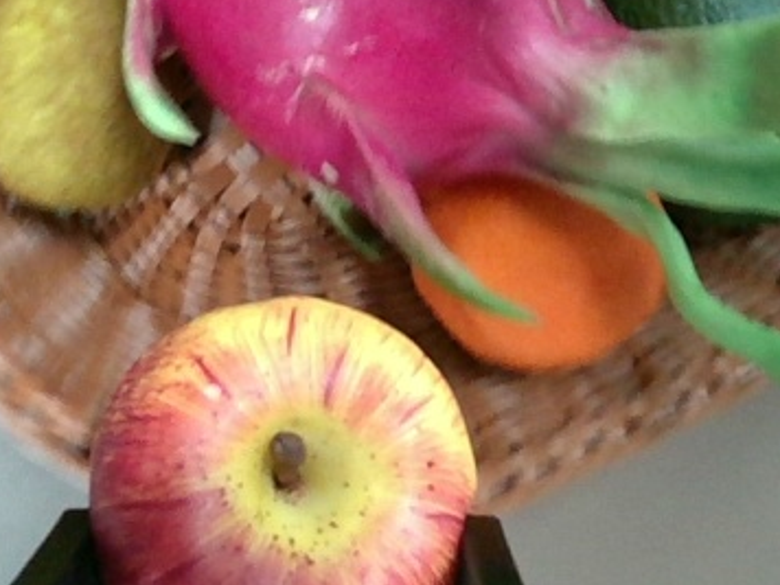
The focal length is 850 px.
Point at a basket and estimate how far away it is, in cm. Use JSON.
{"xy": [42, 305], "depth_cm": 23.4}
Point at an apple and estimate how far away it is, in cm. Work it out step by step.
Position in the image: (285, 476)
Edges: (96, 545), (475, 461)
Span in the image = √((475 - 96)² + (545 - 461)²) = 388 px
Actual span ≈ 6.6 cm
Distance from the camera = focal length × actual span / span in the image = 850 × 6.6 / 388 = 14.5 cm
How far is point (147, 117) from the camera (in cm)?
19.0
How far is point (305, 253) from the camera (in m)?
0.269
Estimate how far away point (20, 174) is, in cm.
21.1
